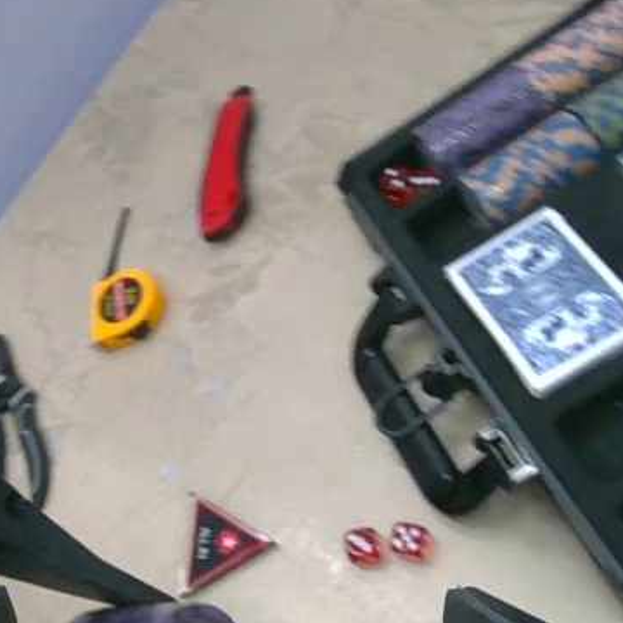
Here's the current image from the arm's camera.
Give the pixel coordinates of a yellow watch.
Yellow watch not found
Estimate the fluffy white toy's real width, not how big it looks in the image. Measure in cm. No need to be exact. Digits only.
Fluffy white toy not visible
Point to a blue card deck, then give the depth in cm.
(547, 300), 39cm
Find a yellow tape measure. Give the pixel, then the depth in cm.
(125, 301), 58cm
